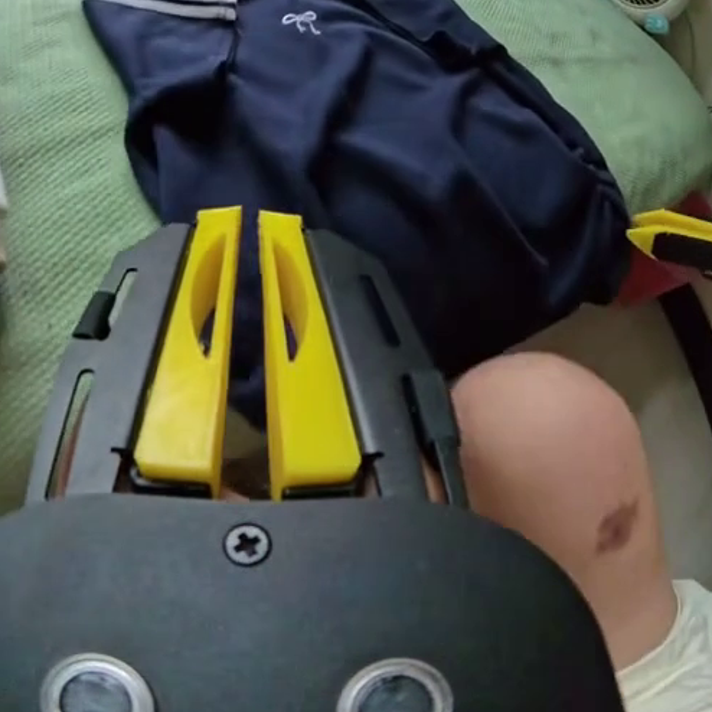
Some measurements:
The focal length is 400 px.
**What's the camera's distance to the surface at column 38, row 296?
A: 177.1 centimetres
B: 45.6 centimetres
C: 23.1 centimetres
D: 89.9 centimetres**
C: 23.1 centimetres

**What is the depth value of the surface at column 451, row 532?
A: 6.4 centimetres
B: 9.6 centimetres
C: 21.8 centimetres
D: 14.5 centimetres**
A: 6.4 centimetres

**Range to the surface at column 443, row 265?
A: 115.4 centimetres
B: 62.5 centimetres
C: 33.8 centimetres**
C: 33.8 centimetres

**How much distance separates the camera from the dark blue t-shirt at column 365, row 111?
A: 257.5 centimetres
B: 66.1 centimetres
C: 130.4 centimetres
D: 33.5 centimetres**
D: 33.5 centimetres

**The surface at column 150, row 30 — depth?
A: 27.4 centimetres
B: 13.3 centimetres
C: 56.5 centimetres**
A: 27.4 centimetres

**If I'm looking through this camera, how far away is the surface at column 71, row 211?
A: 24.3 centimetres
B: 8.1 centimetres
C: 14.0 centimetres**
A: 24.3 centimetres

**Please report the distance between the lens and the surface at column 39, row 85.
A: 23.5 centimetres
B: 14.0 centimetres**
A: 23.5 centimetres

**The surface at column 356, row 110 — depth?
A: 19.0 centimetres
B: 33.2 centimetres
C: 58.1 centimetres
D: 101.5 centimetres**
B: 33.2 centimetres

